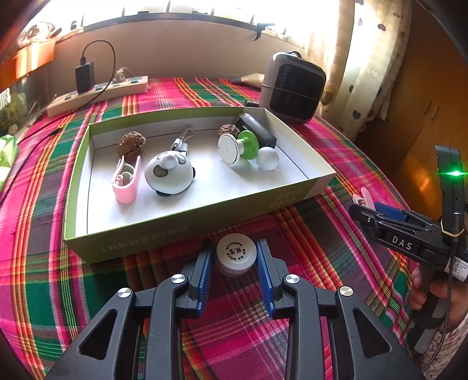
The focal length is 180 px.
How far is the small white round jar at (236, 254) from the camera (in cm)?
12.0
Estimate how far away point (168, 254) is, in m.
0.118
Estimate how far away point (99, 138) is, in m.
0.158
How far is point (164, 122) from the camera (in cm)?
19.1
